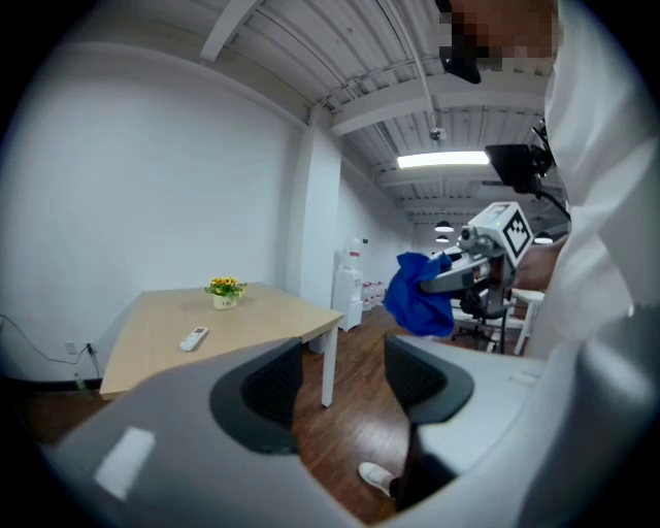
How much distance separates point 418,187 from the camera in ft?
9.47

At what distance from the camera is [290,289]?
1.43 metres

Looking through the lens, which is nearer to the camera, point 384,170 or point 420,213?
point 384,170

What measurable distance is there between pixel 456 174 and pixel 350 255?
2151 millimetres

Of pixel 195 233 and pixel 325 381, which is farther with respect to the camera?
pixel 195 233

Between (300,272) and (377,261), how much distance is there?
2.01 m

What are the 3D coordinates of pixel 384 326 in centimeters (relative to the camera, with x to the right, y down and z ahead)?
(71.0, 87.3, 196.7)

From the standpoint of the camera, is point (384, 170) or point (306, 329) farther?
point (384, 170)

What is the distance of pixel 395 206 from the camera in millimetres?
3472

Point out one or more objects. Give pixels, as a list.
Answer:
- remote [192,336]

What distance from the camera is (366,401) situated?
0.82m

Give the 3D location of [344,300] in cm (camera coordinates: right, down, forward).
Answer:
(15.4, 45.2, 179.3)

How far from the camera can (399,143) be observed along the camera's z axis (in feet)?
5.86

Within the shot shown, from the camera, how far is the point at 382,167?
2.44m

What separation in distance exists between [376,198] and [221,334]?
118.48 inches

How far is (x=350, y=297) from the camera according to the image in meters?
1.76

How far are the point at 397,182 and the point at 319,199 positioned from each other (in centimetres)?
181.8

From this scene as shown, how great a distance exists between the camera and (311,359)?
49.75 inches
